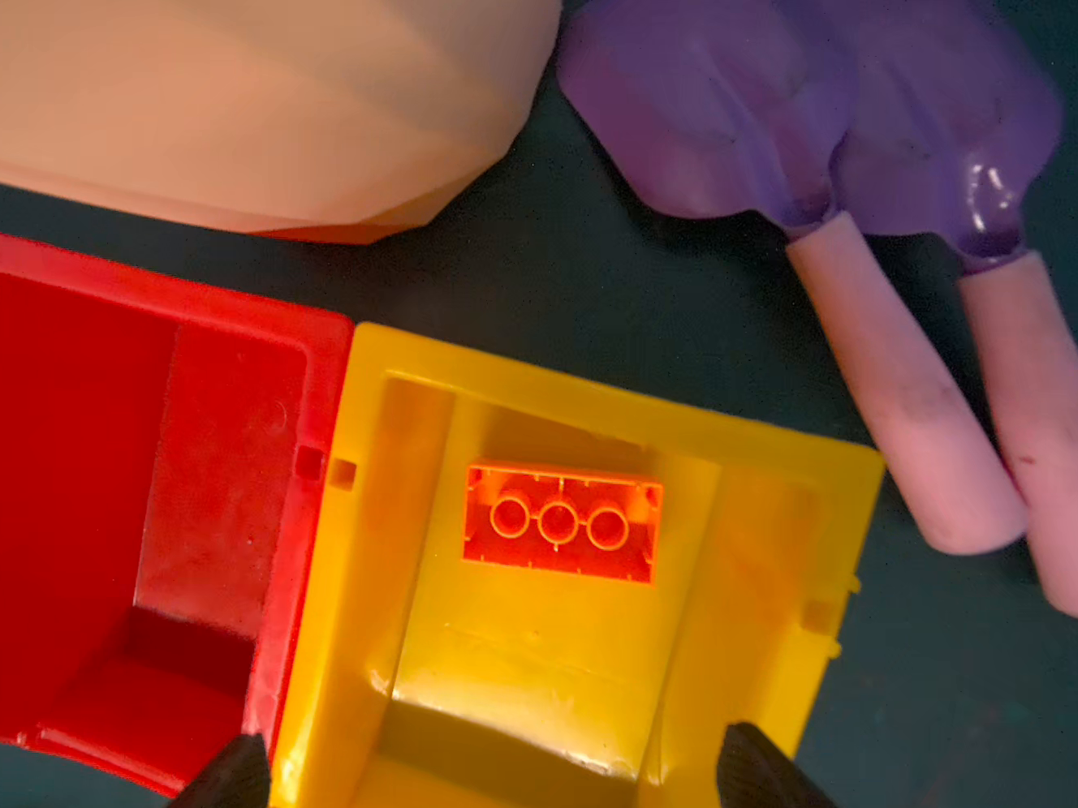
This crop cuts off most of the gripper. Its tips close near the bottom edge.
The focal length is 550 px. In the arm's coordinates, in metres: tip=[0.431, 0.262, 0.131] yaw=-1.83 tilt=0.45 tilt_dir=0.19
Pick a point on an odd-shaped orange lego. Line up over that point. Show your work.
Odd-shaped orange lego: at (554, 518)
Going straight down, the gripper lands at: (527, 577)
Error right in the picture ≈ 0.011 m
Error up in the picture ≈ 0.027 m
Picture right, in the arm's axes = (cos(yaw), sin(yaw)) = (cos(-1.83), sin(-1.83)) = (-0.256, -0.967)
Picture up, in the arm's axes = (-sin(yaw), cos(yaw)) = (0.967, -0.256)
Move = error right × picture right + error up × picture up = 0.011 × (-0.256, -0.967) + 0.027 × (0.967, -0.256) = (0.023, -0.018) m
Goal = tip + move = (0.431, 0.262) + (0.023, -0.018) = (0.454, 0.244) m
Length of the move = √(0.023² + (-0.018)²) = 0.029 m
Lined up already (within 0.02 m)? 0.029 ≥ 0.02, so no
